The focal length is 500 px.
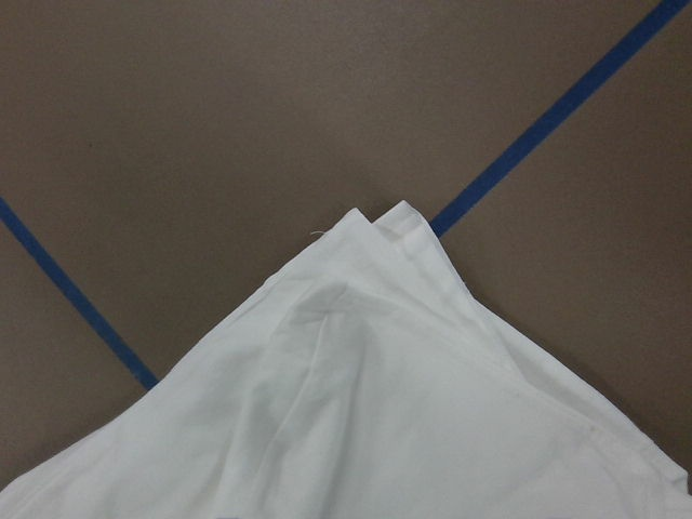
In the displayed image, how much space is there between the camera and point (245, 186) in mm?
290

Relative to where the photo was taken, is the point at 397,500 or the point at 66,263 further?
the point at 66,263

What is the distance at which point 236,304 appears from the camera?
29.2 centimetres

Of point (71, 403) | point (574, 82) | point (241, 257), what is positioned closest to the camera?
point (574, 82)

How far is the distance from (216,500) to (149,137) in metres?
0.218

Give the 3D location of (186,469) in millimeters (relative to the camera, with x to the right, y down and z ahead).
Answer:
(-95, 125, 294)

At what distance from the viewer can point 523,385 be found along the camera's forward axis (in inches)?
10.25

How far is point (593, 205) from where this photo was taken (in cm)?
25.6

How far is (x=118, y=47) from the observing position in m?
0.305

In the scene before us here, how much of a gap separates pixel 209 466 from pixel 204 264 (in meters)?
0.118

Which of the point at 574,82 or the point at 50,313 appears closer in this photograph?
the point at 574,82

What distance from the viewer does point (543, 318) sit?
261 millimetres

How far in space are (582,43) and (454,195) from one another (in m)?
0.100

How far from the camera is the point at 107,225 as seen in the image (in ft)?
1.003

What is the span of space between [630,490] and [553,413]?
5.3 cm

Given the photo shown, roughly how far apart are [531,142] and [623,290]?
3.50 inches

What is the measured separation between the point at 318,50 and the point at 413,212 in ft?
0.357

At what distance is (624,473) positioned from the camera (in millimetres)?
252

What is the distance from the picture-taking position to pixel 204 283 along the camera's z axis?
0.295m

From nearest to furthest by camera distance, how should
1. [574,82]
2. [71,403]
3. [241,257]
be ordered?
1. [574,82]
2. [241,257]
3. [71,403]

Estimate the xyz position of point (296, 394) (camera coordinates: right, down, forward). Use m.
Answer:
(-0.028, 0.077, 0.281)

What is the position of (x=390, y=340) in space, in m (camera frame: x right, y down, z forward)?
(0.024, 0.045, 0.272)

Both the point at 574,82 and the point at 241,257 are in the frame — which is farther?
the point at 241,257
